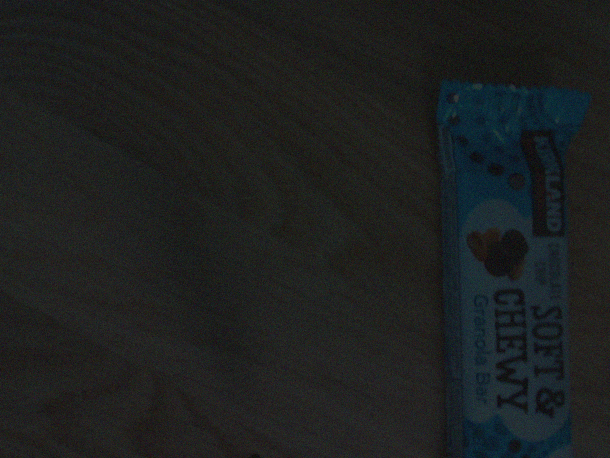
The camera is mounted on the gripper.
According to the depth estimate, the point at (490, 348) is 6.3 inches from the camera.
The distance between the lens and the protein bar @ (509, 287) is 6.3 inches.
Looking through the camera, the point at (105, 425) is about 6.7 inches away.
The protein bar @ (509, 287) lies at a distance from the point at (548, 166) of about 1.4 inches.
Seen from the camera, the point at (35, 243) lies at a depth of 6.7 inches.
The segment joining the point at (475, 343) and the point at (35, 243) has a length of 5.1 inches.
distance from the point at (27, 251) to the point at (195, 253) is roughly 1.9 inches
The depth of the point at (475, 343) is 6.3 inches.
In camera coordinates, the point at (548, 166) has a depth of 6.4 inches.
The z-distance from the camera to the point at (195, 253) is 6.8 inches.
